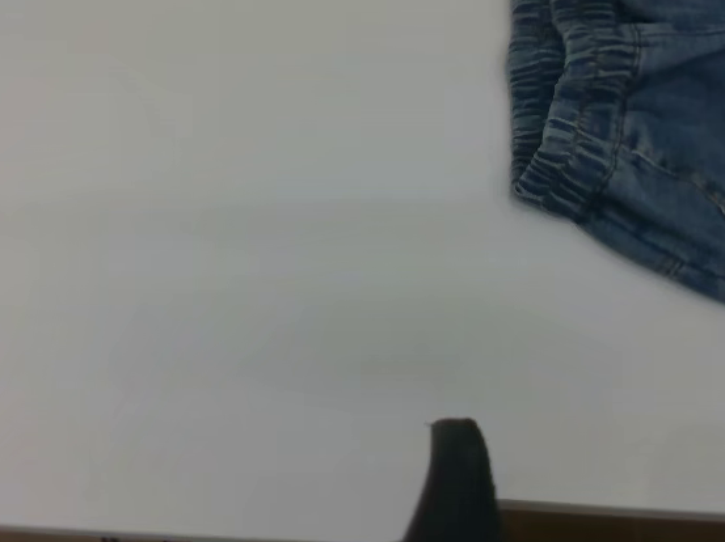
Q: By how much does the camera's distance to pixel (252, 140) exceed its distance to pixel (76, 521)?
A: Around 129 mm deeper.
Q: I'd like to know the distance between pixel (502, 59) and pixel (252, 140).
A: Somewhere around 174 mm.
Q: What's the depth of pixel (190, 28) in this frame?
A: The depth is 569 mm.
Q: Any idea how far pixel (413, 203) is from pixel (437, 288)?
A: Approximately 62 mm.
Q: What distance separates pixel (190, 28) from pixel (76, 521)?
A: I get 344 mm.
Q: I'd like to know which is nearer the camera: pixel (413, 203) or pixel (248, 388).
A: Pixel (248, 388) is closest.
Q: Where along the depth axis is pixel (437, 288), counting from the camera?
A: Around 446 mm.
